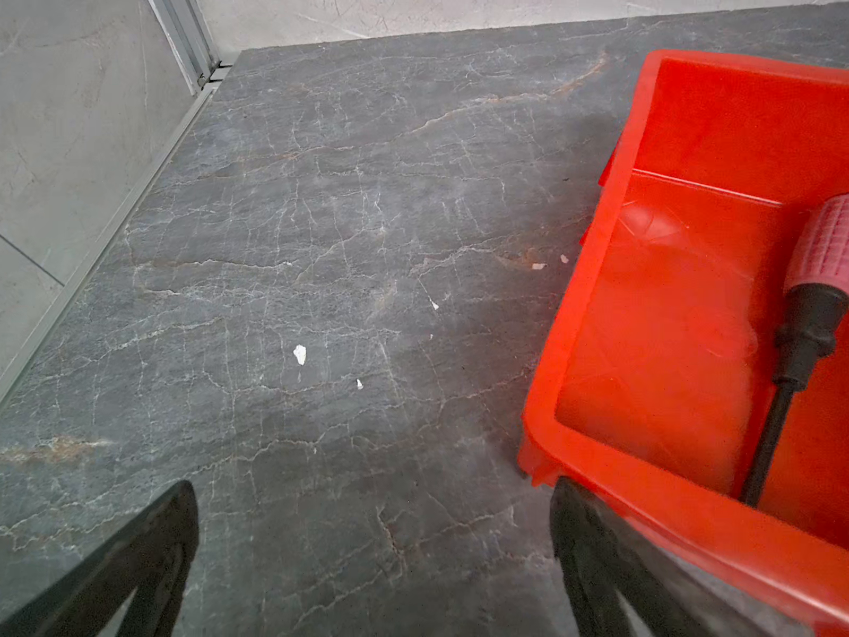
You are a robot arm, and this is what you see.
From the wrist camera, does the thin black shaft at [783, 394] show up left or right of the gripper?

It's right for the thin black shaft at [783, 394].

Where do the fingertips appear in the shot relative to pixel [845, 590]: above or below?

The fingertips appear above pixel [845, 590] in the shot.

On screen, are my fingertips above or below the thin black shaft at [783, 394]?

The fingertips appear below the thin black shaft at [783, 394] in the shot.

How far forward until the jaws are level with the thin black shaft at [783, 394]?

4.3 centimeters.

